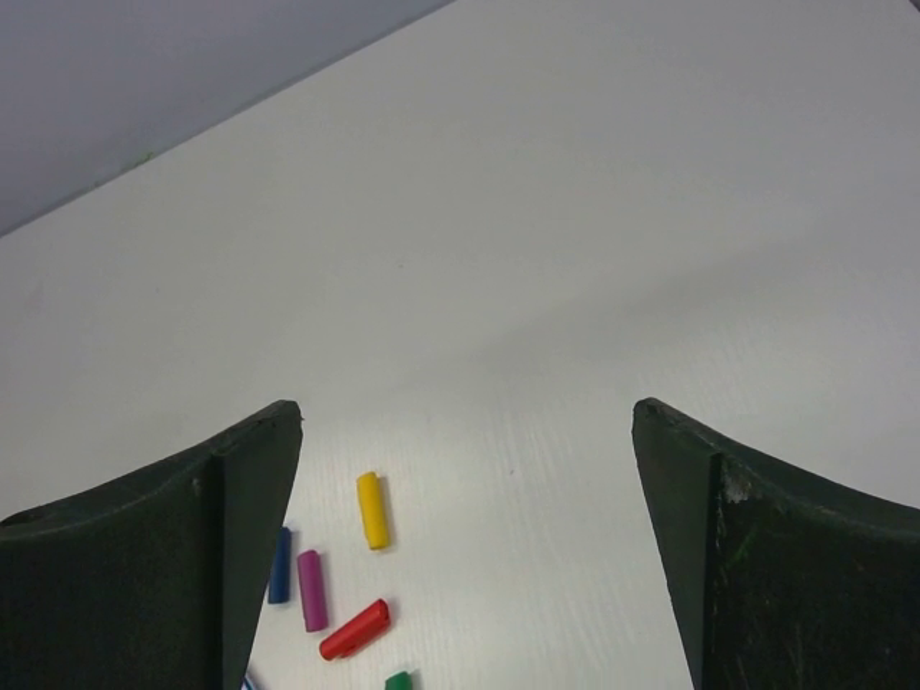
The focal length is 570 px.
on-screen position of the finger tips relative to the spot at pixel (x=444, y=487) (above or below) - above
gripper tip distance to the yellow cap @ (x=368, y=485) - 19 centimetres
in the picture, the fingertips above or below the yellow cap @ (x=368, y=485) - above
